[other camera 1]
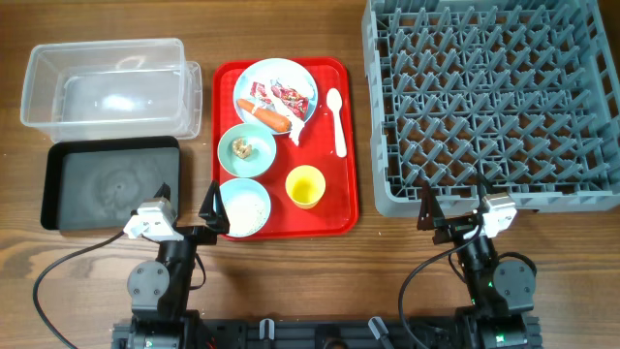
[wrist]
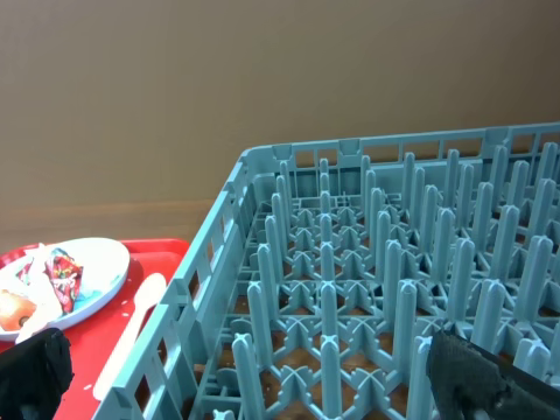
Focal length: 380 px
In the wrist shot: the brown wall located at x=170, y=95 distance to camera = 57.8 cm
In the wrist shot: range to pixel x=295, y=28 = 52.5 cm
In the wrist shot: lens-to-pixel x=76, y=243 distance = 50.2 cm
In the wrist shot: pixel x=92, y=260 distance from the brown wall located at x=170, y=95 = 27.7 cm
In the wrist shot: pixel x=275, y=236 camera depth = 37.2 cm
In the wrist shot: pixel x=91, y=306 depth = 38.2 cm
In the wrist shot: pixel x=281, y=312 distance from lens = 36.0 cm
